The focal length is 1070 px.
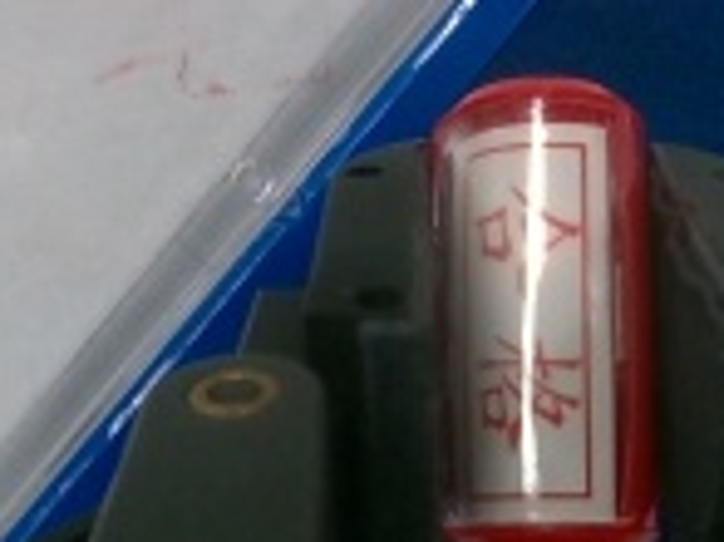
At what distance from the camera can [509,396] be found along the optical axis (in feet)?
0.334

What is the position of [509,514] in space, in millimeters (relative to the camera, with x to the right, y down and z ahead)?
(14, 23, 100)

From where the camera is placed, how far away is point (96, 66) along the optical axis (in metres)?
0.170

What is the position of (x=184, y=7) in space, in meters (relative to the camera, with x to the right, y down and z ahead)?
(-0.027, -0.040, 0.169)

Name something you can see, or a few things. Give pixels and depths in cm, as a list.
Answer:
- red stamp [539,322]: 10.3 cm

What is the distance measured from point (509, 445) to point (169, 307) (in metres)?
0.072

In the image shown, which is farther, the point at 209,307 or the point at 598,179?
the point at 209,307

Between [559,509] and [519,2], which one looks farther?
[519,2]

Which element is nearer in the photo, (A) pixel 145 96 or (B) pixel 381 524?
(B) pixel 381 524

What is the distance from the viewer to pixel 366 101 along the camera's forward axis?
142mm

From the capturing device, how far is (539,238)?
0.342 feet

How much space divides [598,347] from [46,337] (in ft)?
0.297

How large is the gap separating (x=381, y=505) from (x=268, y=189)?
82 mm

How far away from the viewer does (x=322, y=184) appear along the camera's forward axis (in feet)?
0.464

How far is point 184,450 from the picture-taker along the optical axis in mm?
74

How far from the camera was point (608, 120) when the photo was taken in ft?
0.352

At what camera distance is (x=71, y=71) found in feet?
0.559

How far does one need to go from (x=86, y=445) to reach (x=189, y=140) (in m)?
0.050
